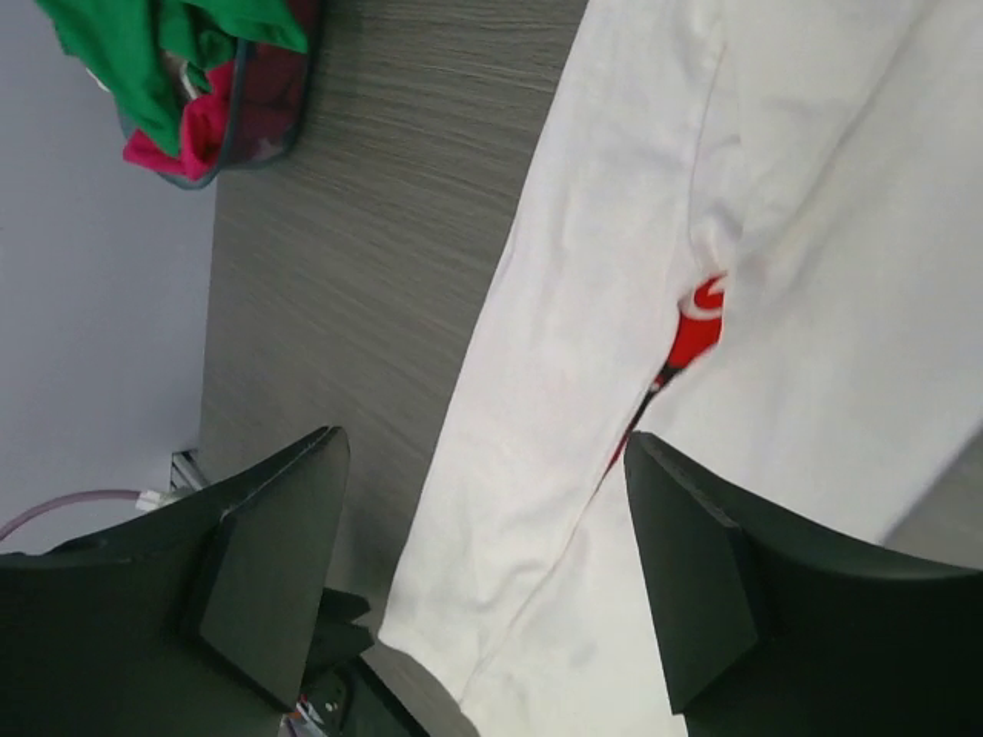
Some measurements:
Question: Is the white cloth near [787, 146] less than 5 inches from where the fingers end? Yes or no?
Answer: no

